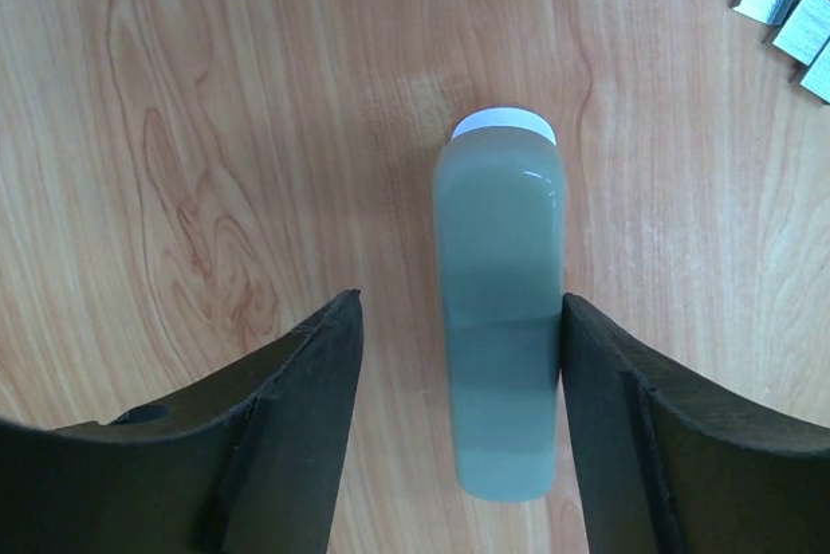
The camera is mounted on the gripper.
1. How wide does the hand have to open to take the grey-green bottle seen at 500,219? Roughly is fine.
It's about 0.03 m across.
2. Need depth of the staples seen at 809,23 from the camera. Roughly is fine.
Looks like 0.15 m.
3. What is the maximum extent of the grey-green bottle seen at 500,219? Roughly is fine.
around 0.11 m
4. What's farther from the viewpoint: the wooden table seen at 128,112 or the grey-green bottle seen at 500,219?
Farther: the wooden table
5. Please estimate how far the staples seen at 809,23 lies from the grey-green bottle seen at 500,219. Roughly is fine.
0.10 m
